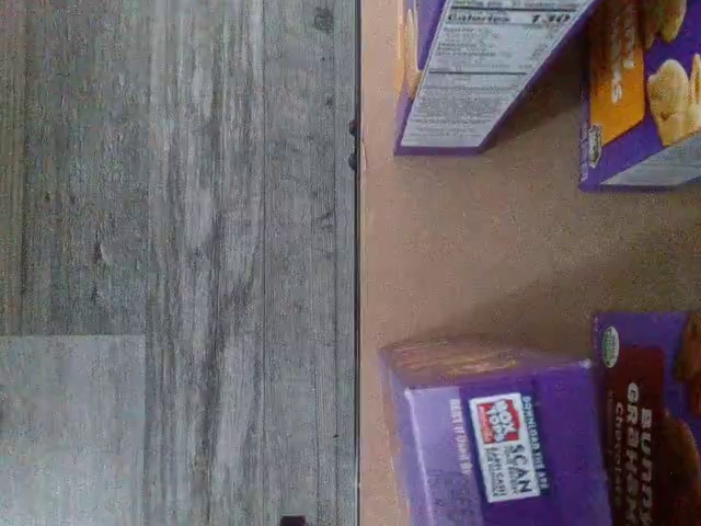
**Camera-to-point at (x=99, y=191) range? Give it in inches. A rough figure will do.**
17 inches

**For the point at (x=347, y=112) and the point at (x=378, y=133), which is farther from the camera?**
the point at (x=347, y=112)

**Does the point at (x=273, y=170) fall at a range of less than 33 inches from the camera? True or false?**
true

**Camera-to-point at (x=31, y=341) range? Give it in inches. A rough figure will do.**
17 inches

